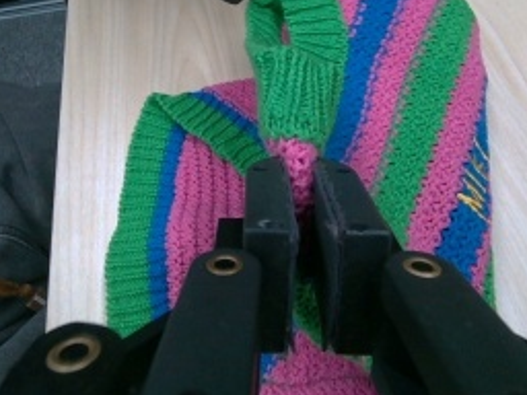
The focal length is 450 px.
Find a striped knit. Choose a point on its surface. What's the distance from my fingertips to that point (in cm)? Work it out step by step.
Where the fingertips would meet: pixel (287, 194), depth ≈ 11.2 cm
Striped knit: pixel (363, 93), depth ≈ 16.4 cm
Forward = object depth - fingertip depth = 16.4 - 11.2 = 5.2 cm
Right of the fingertips ≈ 3.2 cm
Down from the fingertips ≈ -3.3 cm
Straight-line distance = √(forward² + right² + down²) = √(5.2² + 3.2² + (-3.3)²) = 6.9 cm
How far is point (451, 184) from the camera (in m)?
0.145
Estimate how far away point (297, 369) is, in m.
0.137
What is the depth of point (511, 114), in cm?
20.4
